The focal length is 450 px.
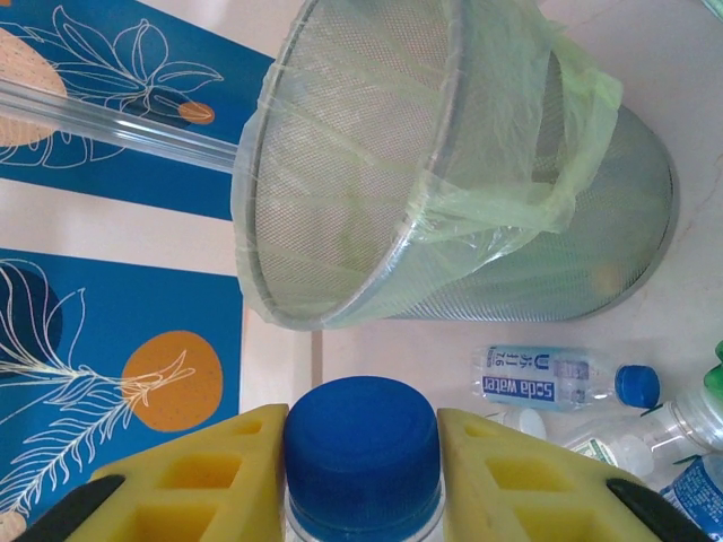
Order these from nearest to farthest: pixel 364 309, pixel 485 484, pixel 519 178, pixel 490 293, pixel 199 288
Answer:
pixel 485 484, pixel 519 178, pixel 364 309, pixel 490 293, pixel 199 288

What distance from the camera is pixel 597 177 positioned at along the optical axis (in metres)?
0.274

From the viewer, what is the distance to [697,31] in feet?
1.205

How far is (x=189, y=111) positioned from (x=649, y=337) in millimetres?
730

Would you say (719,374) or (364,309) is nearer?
(364,309)

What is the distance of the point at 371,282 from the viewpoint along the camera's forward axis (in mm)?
221

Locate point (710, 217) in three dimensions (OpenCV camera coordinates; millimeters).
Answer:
(273, -42, 343)

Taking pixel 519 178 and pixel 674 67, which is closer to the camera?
pixel 519 178

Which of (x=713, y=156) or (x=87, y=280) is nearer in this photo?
(x=713, y=156)

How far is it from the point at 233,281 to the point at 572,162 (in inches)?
26.83

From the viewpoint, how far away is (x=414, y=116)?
0.416m

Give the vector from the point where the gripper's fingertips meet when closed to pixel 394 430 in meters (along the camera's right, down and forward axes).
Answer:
(0.005, -0.005, -0.014)

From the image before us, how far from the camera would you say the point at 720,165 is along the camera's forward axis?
1.120 feet

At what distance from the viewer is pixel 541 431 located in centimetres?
41.9

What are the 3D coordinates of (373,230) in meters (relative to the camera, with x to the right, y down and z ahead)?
(0.013, -0.038, 0.419)

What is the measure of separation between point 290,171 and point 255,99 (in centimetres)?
37.6

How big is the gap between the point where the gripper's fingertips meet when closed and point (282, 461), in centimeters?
1.9

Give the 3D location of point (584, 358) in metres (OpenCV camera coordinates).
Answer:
(0.189, 0.073, 0.370)

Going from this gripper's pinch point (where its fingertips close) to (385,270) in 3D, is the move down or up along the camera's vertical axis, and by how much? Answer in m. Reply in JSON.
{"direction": "up", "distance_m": 0.034}

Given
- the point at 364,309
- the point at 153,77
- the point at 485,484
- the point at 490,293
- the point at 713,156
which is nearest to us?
the point at 485,484

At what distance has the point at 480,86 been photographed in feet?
0.630

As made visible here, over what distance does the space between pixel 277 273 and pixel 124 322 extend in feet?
1.527

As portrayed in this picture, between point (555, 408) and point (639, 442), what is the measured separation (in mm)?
66

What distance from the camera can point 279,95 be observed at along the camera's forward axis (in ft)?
1.290

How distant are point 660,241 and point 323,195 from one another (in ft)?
0.944

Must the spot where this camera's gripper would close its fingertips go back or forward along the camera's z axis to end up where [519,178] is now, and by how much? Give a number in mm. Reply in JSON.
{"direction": "forward", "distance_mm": 119}

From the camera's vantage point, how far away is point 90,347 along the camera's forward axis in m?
0.669
